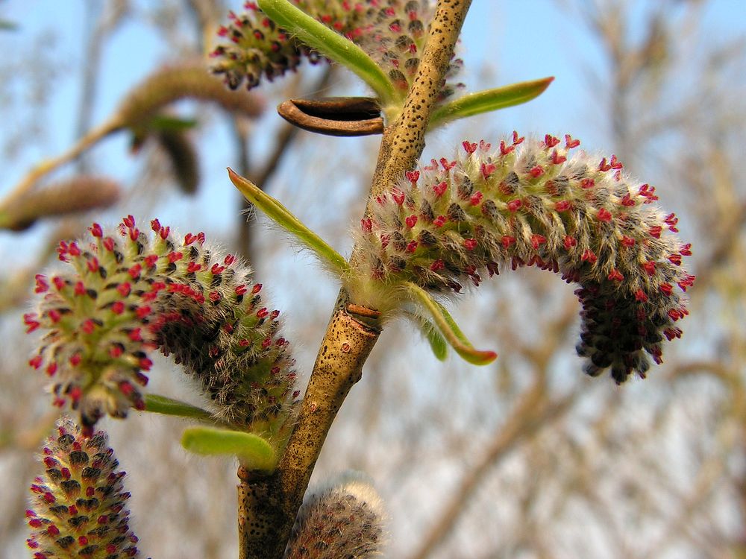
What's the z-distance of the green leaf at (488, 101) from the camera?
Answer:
4.2 inches
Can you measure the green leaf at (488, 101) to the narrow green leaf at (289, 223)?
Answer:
1.0 inches
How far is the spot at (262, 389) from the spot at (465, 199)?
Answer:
1.0 inches
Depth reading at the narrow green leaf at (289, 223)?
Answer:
3.8 inches
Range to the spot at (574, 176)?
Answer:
4.0 inches
